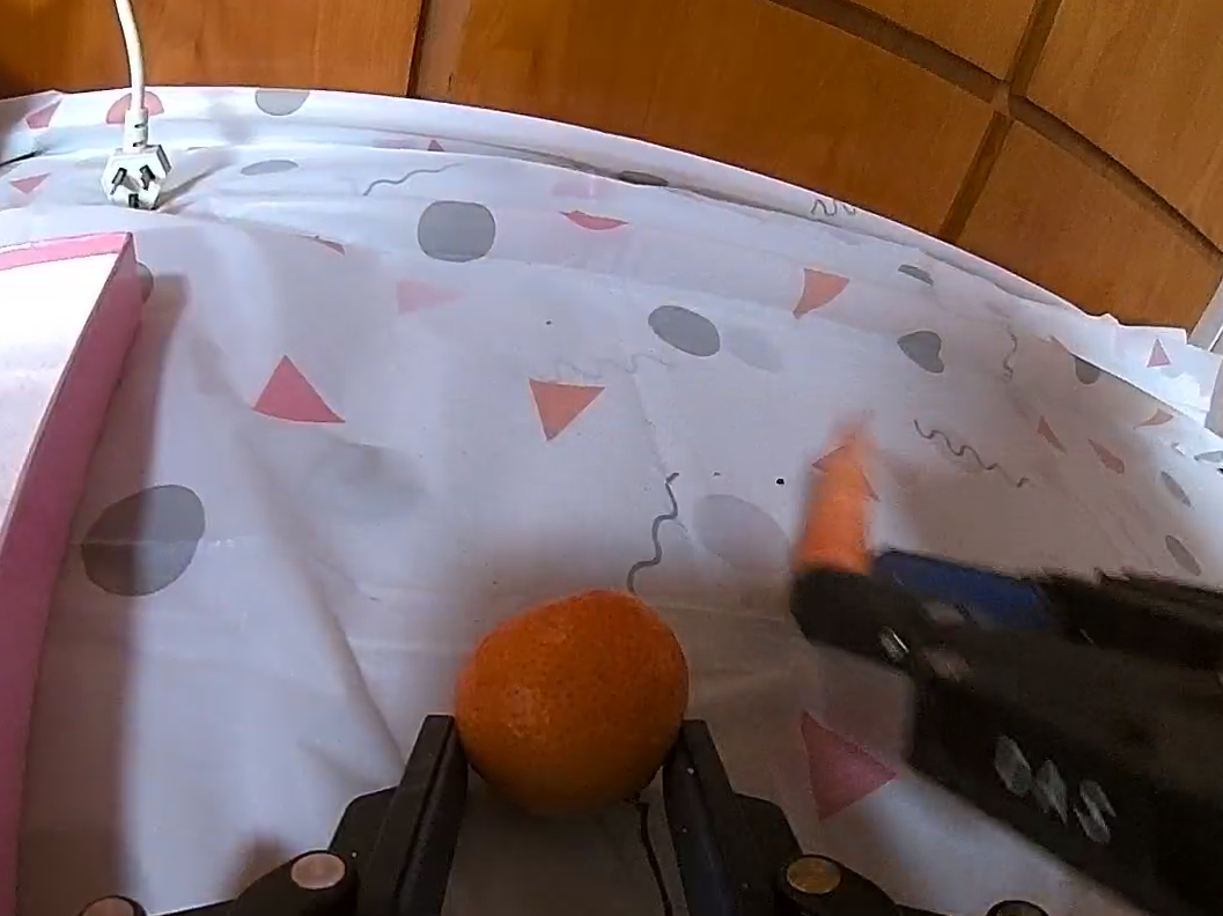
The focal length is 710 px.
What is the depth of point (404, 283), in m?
0.24
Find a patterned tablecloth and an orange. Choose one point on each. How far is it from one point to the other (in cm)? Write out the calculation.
Patterned tablecloth: at (359, 345), depth ~ 21.0 cm
Orange: at (574, 699), depth ~ 10.3 cm
Gap across the image ~ 10.8 cm
Depth gap = 21.0 - 10.3 = 10.7 cm
Distance = sqrt(gap across the image**2 + depth gap**2) = sqrt(10.8**2 + 10.7**2) = 15.2 cm
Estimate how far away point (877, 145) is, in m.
0.39
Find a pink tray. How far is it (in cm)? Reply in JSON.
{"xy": [34, 484], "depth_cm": 10.8}
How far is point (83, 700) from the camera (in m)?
0.11
